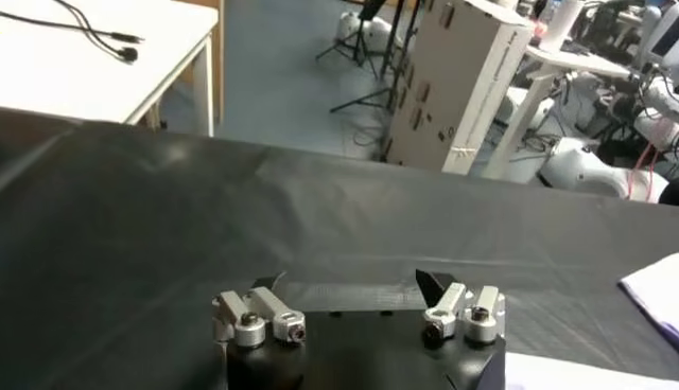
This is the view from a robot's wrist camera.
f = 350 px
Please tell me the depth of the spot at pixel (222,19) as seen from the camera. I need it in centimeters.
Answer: 161.4 centimeters
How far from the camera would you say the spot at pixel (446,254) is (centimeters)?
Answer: 34.1 centimeters
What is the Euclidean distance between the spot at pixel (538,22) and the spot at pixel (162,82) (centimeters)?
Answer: 128.1 centimeters
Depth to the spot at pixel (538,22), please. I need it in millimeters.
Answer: 1240 millimeters
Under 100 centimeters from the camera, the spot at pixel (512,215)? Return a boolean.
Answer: True
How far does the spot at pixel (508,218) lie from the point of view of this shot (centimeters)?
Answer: 40.4 centimeters
